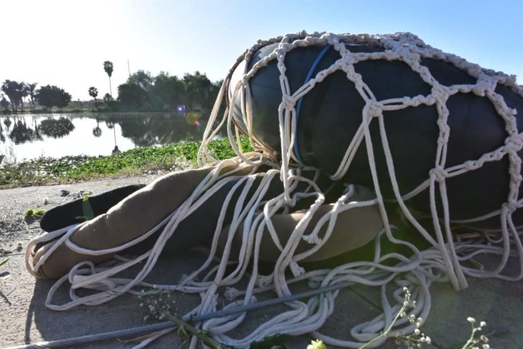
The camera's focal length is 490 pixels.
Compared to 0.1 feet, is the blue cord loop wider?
no
